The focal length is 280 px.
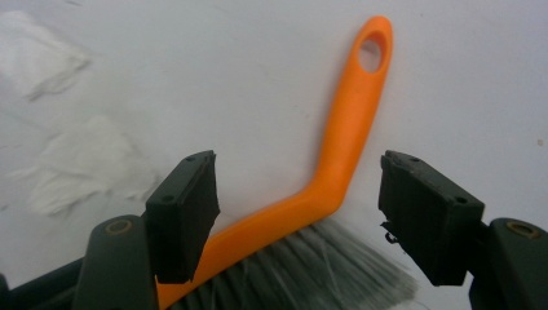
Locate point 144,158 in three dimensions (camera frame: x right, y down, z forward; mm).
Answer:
(-73, 2, 158)

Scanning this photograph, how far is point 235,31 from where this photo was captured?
0.169 metres

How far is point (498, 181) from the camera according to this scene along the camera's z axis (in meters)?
0.164

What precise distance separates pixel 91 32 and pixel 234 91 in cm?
9.3

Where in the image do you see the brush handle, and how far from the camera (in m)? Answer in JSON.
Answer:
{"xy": [352, 123], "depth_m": 0.151}

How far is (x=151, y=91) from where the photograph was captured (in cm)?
16.3

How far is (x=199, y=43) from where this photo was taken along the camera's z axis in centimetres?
16.7

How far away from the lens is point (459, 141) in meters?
0.166

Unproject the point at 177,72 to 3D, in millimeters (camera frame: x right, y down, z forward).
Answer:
(-56, -48, 165)

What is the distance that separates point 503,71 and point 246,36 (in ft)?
0.523

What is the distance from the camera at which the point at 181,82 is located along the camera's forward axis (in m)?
0.165

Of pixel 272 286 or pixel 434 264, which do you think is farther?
pixel 272 286

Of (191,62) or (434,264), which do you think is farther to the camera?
(191,62)

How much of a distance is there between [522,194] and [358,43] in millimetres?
131

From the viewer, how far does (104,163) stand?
157 millimetres

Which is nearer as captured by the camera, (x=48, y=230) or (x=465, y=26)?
(x=48, y=230)

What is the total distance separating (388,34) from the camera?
0.158 metres

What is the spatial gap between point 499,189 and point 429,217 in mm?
128
